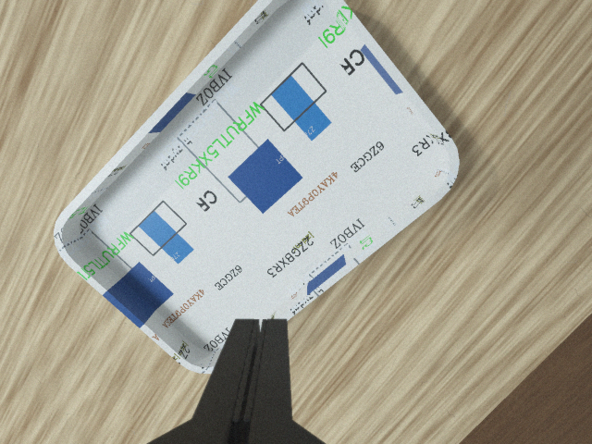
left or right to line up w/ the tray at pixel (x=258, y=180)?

left

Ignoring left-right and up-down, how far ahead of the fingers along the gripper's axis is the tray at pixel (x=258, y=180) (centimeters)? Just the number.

13.7

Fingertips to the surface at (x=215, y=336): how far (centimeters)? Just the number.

17.0

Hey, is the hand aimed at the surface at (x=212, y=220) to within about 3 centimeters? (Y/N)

N

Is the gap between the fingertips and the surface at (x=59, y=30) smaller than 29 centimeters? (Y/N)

Y

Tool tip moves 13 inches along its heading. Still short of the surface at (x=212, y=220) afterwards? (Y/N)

N

